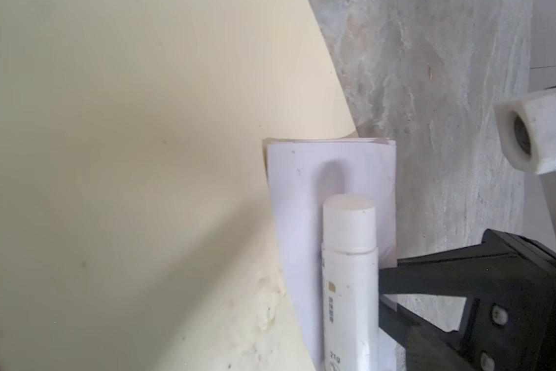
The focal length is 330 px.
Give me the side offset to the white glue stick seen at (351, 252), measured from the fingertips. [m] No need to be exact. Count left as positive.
-0.04

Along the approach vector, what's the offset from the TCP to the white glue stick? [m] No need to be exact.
0.05

